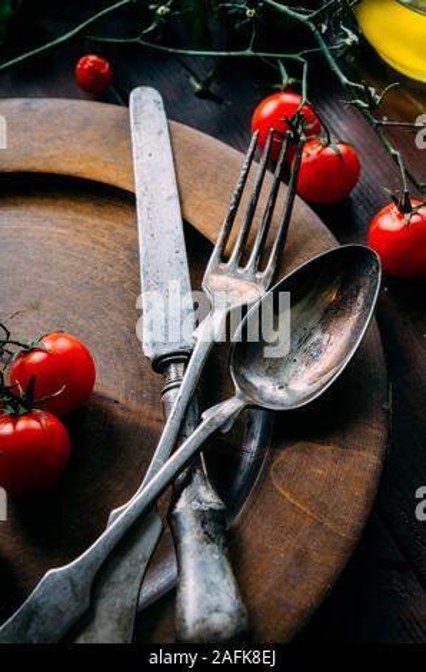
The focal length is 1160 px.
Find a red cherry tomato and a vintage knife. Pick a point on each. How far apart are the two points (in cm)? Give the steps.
Red cherry tomato: pixel (56, 372), depth ≈ 40.5 cm
Vintage knife: pixel (169, 362), depth ≈ 41.7 cm
Offset in the image plane ≈ 3.9 cm
Depth offset = 41.7 − 40.5 = 1.2 cm
Distance = √(offset in the image plane² + depth offset²) = √(3.9² + 1.2²) = 4.1 cm
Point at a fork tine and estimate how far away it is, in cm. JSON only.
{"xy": [285, 219], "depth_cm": 44.7}
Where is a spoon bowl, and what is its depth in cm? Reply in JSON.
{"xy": [306, 329], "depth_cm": 42.2}
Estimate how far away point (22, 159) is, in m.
0.485
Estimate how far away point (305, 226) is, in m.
0.458
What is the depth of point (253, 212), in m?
0.453
